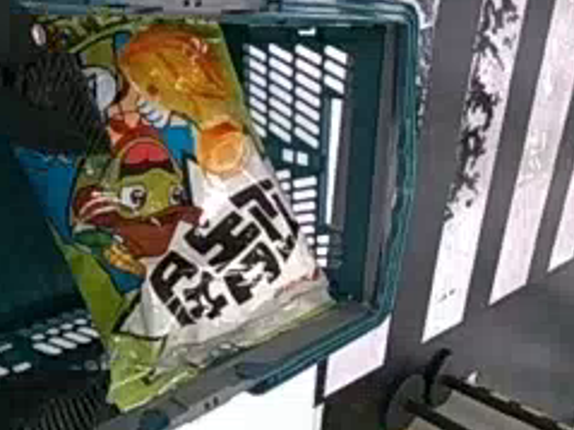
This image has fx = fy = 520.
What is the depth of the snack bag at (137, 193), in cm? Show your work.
Physical size ≈ 12.9 cm
Edge pixels: (54, 229), (258, 143)
Apparent size = sqrt((258 - 54)^2 + (229 - 143)^2) = 221 px
Distance = focal length * physical size / apparent size = 520 * 12.9 / 221 = 30.4 cm
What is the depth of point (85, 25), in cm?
27.3
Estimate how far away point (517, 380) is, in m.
4.00
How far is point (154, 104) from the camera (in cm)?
28.2
